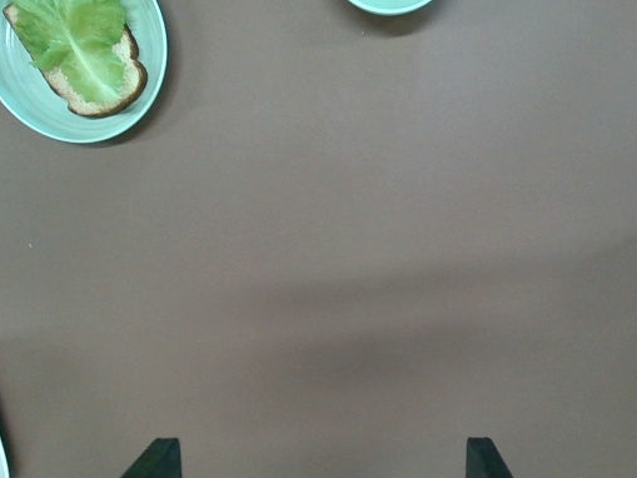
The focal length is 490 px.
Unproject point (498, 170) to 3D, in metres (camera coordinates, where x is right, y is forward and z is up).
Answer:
(0.192, 0.508, 0.073)

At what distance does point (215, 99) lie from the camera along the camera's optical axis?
535mm

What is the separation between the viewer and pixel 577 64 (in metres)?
0.48

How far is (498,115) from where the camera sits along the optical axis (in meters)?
0.50

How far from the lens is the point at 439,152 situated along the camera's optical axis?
0.51 meters

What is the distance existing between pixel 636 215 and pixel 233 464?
1.824ft

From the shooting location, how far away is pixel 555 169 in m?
0.50

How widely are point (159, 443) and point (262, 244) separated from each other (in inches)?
16.34

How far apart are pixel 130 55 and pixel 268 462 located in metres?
0.49

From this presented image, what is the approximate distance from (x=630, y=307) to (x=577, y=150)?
18.6cm

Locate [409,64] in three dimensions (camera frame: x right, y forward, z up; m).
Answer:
(0.095, 0.504, 0.180)

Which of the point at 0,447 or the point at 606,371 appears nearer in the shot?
the point at 606,371

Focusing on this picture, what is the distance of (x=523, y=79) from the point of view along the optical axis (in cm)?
49.1

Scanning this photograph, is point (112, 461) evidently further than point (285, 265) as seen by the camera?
Yes

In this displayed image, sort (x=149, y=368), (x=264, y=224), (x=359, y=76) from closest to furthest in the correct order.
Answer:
(x=359, y=76), (x=264, y=224), (x=149, y=368)

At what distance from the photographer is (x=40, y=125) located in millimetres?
546

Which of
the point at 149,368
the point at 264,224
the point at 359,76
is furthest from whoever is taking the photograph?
the point at 149,368

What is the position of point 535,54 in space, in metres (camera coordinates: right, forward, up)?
(0.220, 0.486, 0.188)

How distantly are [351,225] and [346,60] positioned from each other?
0.566 ft

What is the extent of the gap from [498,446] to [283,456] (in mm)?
264

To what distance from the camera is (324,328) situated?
560 millimetres

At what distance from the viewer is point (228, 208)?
0.55m

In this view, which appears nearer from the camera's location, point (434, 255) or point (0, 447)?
point (434, 255)
